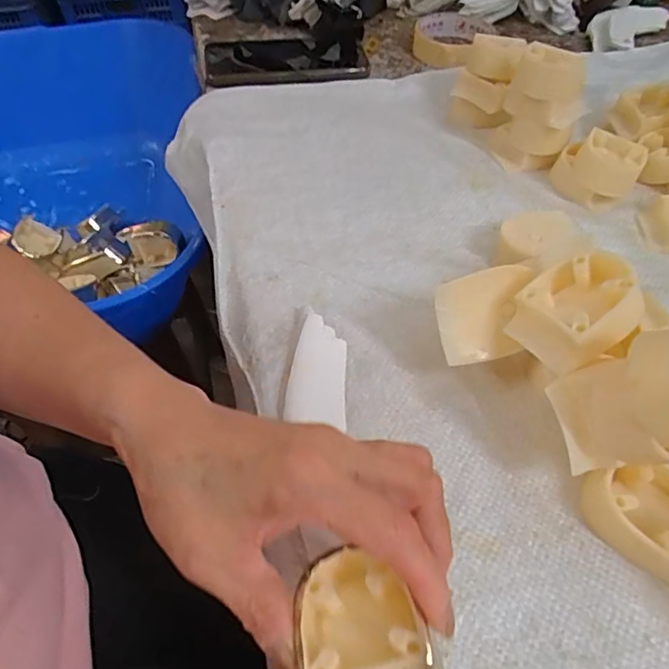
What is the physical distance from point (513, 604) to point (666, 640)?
2.60 inches

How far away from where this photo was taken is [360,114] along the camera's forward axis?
1.630ft

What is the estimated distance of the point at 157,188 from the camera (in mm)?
893

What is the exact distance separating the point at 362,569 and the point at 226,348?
183mm

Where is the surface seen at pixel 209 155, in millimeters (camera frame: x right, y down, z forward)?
(-102, -146, 450)

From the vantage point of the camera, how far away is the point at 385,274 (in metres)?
0.369

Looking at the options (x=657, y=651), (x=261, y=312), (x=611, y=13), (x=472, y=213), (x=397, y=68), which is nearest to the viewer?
(x=657, y=651)

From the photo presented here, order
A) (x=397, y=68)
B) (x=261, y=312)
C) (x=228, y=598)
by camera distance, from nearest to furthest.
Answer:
(x=228, y=598) < (x=261, y=312) < (x=397, y=68)

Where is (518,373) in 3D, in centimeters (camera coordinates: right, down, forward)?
(11.1, 2.3, 32.1)

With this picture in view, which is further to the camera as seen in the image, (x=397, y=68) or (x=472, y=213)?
(x=397, y=68)

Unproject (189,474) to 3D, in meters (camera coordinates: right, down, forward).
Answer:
(-0.053, 0.051, 0.196)

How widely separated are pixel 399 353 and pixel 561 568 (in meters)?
0.145

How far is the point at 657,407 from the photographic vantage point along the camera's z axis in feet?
0.708

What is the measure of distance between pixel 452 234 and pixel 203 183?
0.214 m

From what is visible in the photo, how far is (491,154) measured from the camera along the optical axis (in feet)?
1.527

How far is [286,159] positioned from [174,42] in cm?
46.4

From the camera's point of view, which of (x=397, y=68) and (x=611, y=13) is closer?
(x=397, y=68)

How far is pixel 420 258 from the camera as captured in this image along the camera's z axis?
38.0cm

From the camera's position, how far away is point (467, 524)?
26.4 cm

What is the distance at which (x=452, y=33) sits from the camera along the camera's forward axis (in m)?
0.616

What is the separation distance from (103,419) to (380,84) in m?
0.451

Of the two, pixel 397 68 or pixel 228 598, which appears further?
pixel 397 68

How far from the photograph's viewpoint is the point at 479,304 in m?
0.293
